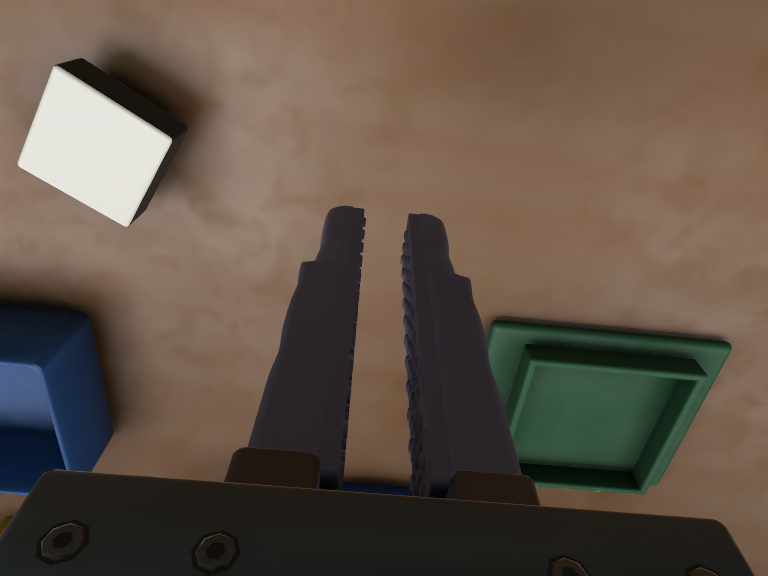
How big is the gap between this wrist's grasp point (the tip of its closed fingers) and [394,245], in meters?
0.112

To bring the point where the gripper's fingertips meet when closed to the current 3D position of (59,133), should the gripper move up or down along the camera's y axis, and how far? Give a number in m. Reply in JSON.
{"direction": "up", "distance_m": 0.046}

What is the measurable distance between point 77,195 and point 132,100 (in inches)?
1.91

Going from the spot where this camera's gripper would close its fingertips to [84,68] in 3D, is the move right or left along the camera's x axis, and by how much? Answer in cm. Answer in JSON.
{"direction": "left", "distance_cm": 12.2}

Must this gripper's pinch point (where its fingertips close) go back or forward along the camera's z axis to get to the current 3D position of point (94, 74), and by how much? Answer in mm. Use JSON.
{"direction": "forward", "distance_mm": 51}

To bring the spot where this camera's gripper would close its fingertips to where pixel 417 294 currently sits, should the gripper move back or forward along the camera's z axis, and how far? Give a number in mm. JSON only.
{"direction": "back", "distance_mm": 45}

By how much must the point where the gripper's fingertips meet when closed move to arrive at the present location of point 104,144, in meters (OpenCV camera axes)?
(-0.115, -0.043, 0.053)

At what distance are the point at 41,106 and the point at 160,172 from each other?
4.9cm

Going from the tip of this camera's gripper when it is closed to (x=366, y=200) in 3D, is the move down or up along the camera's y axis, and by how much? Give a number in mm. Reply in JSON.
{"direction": "up", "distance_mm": 27}

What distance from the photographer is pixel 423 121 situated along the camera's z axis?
0.809ft

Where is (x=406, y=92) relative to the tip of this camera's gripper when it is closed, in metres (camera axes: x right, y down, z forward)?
(0.010, -0.071, 0.073)

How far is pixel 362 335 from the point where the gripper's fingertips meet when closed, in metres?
0.149

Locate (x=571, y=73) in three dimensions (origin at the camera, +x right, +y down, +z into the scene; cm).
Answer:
(8.3, -9.5, 23.6)

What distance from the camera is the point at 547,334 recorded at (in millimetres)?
298

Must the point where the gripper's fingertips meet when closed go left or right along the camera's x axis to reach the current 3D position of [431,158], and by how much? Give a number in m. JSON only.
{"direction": "right", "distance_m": 0.023}

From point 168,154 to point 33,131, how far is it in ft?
0.172

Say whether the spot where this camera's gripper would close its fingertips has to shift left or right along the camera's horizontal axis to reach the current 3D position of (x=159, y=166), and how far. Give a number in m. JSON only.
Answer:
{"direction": "left", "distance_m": 0.095}

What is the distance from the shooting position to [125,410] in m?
0.340

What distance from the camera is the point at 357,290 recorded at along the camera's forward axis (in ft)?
0.405

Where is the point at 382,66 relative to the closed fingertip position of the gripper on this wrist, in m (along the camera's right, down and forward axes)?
(-0.001, -0.081, 0.067)
